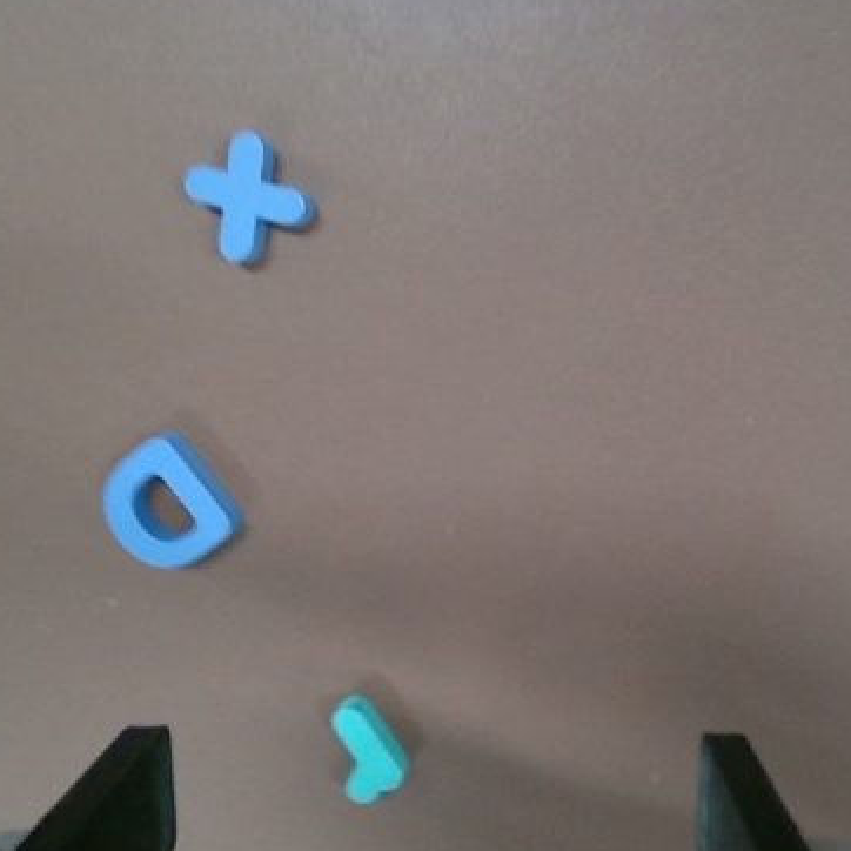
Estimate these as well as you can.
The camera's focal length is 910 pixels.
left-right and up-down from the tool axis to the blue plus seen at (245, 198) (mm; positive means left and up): (+51, +107)
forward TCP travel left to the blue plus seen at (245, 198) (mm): 67
